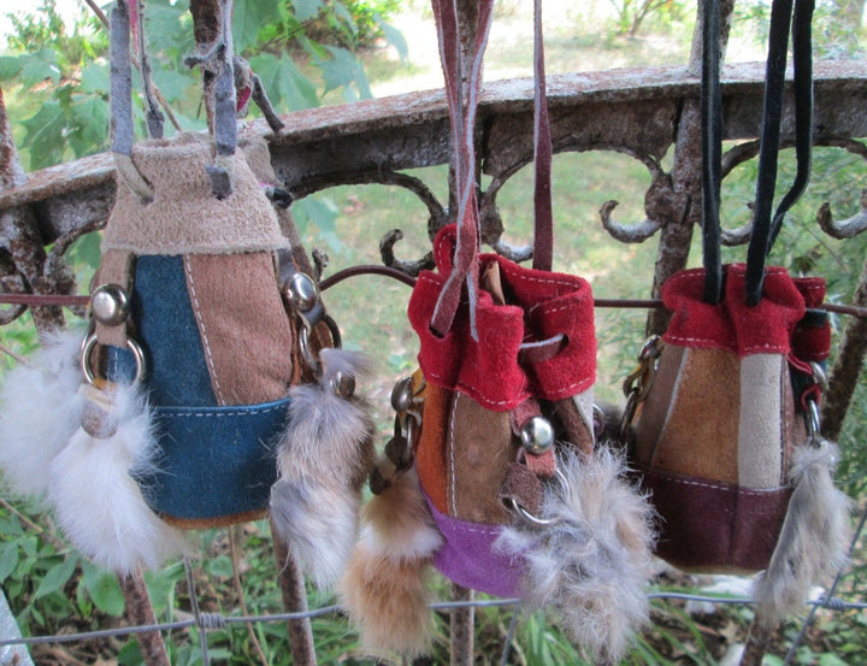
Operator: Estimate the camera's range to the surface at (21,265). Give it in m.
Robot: 0.376 metres.
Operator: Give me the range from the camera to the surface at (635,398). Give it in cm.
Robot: 37.0 centimetres.
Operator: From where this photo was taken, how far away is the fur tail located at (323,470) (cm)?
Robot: 32.7 centimetres.
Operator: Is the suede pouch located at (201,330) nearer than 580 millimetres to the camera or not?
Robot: Yes.
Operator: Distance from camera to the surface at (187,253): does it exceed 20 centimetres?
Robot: Yes.
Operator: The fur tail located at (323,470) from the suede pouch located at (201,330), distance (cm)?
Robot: 6.6 centimetres.
